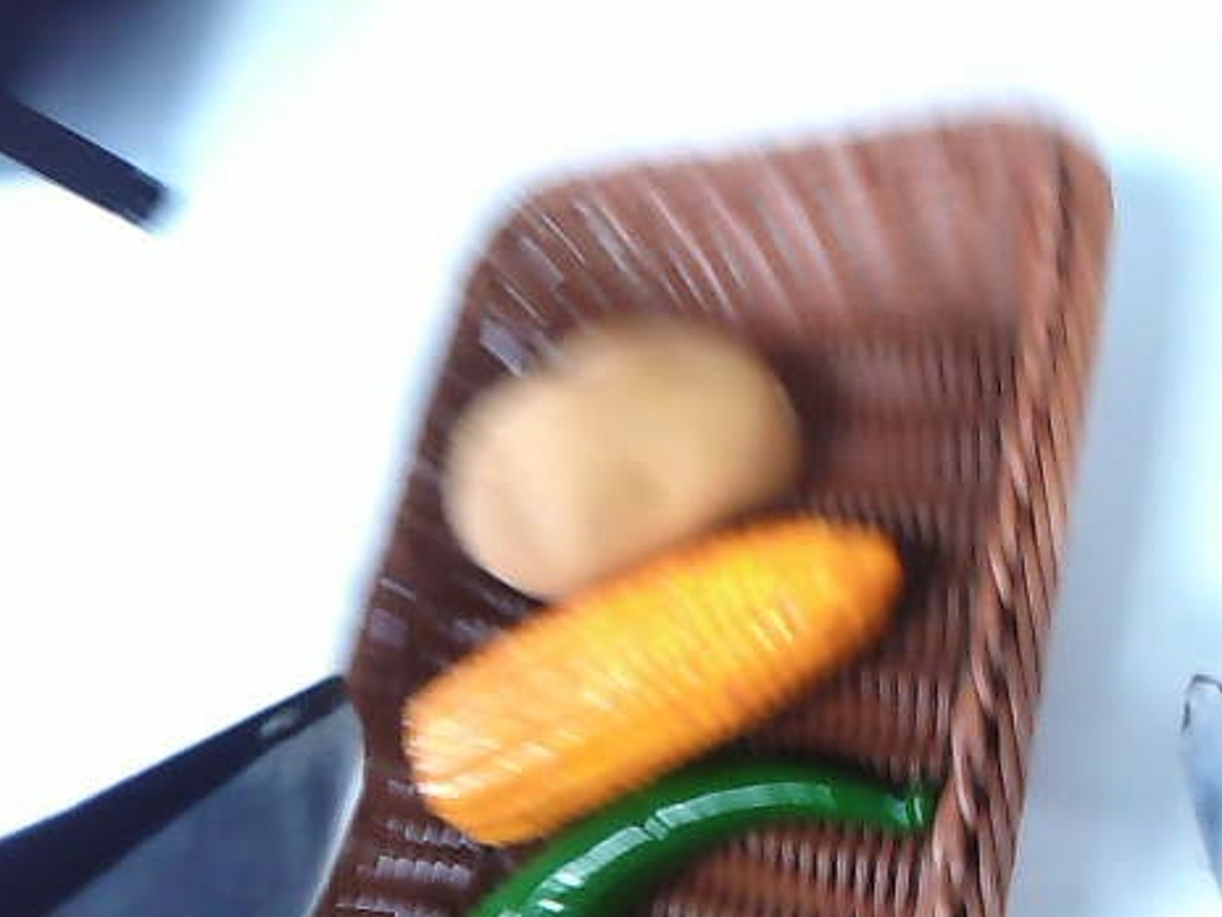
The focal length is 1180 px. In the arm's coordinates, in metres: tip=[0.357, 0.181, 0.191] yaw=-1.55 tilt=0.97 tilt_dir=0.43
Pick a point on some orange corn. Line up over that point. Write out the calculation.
Orange corn: at (654, 670)
Where the gripper would land: (1139, 912)
Gap right in the image ≈ -0.093 m
Gap up in the image ≈ 0.052 m
Image right, in the arm's axes = (cos(yaw), sin(yaw)) = (cos(-1.55), sin(-1.55)) = (0.021, -1.000)
Image up, in the arm's axes = (-sin(yaw), cos(yaw)) = (1.000, 0.021)
Move = gap right × image right + gap up × image up = -0.093 × (0.021, -1.000) + 0.052 × (1.000, 0.021) = (0.050, 0.094) m
Target = tip + move = (0.357, 0.181) + (0.050, 0.094) = (0.407, 0.275) m
Distance to move = √(0.050² + 0.094²) = 0.106 m
Lined up before the move (within 0.02 m)? 0.106 ≥ 0.02, so no
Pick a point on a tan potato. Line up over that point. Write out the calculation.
Tan potato: at (625, 451)
Where the gripper would land: (1139, 912)
Gap right in the image ≈ -0.091 m
Gap up in the image ≈ 0.100 m
Image right, in the arm's axes = (cos(yaw), sin(yaw)) = (cos(-1.55), sin(-1.55)) = (0.021, -1.000)
Image up, in the arm's axes = (-sin(yaw), cos(yaw)) = (1.000, 0.021)
Move = gap right × image right + gap up × image up = -0.091 × (0.021, -1.000) + 0.100 × (1.000, 0.021) = (0.098, 0.093) m
Target = tip + move = (0.357, 0.181) + (0.098, 0.093) = (0.455, 0.274) m
Distance to move = √(0.098² + 0.093²) = 0.135 m
Lined up before the move (within 0.02 m)? 0.135 ≥ 0.02, so no
